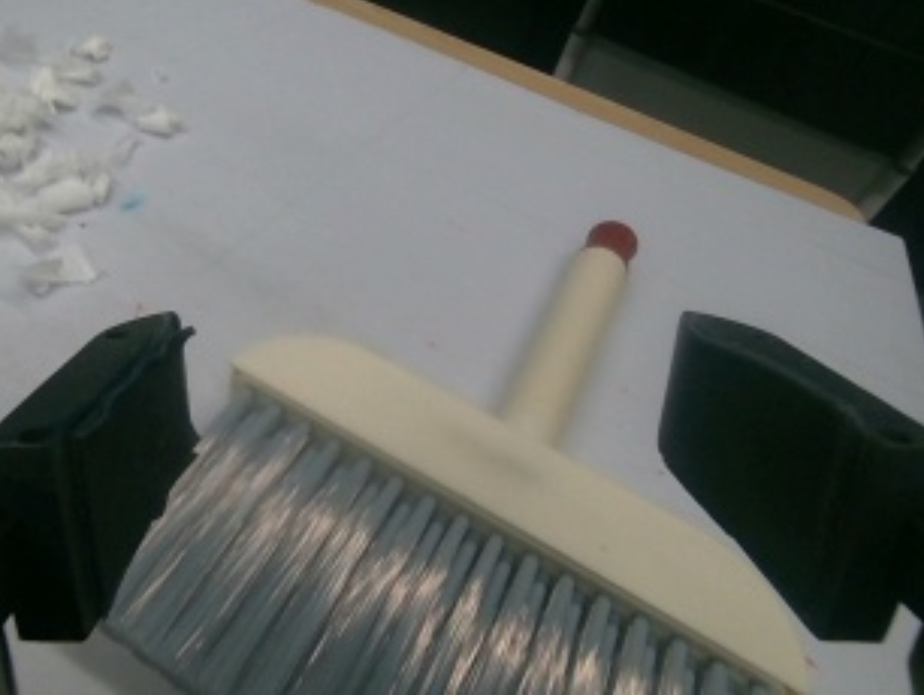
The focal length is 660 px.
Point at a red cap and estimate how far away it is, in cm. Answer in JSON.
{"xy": [611, 234], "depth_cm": 29.0}
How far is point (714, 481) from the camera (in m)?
0.09
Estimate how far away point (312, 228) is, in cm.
27.1
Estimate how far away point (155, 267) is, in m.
0.23
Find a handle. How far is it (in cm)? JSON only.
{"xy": [542, 394], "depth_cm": 22.0}
